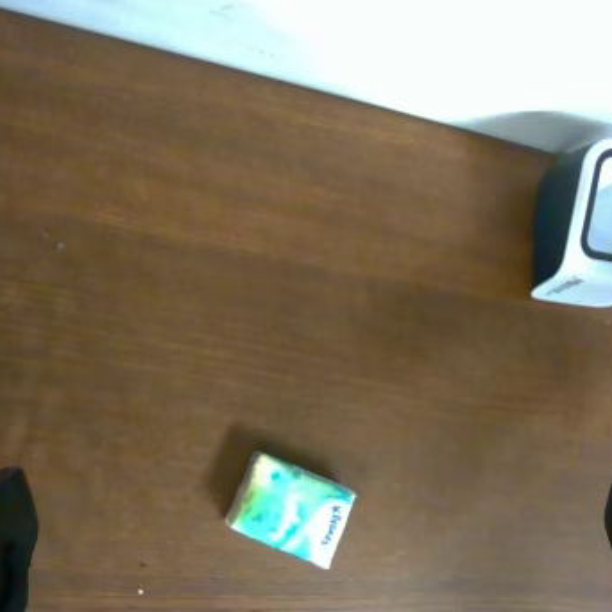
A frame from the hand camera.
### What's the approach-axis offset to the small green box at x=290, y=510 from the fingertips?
It's 0.213 m.

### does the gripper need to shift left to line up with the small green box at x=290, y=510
yes

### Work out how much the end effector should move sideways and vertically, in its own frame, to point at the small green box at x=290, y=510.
Move the gripper 0.023 m left and 0.230 m down.

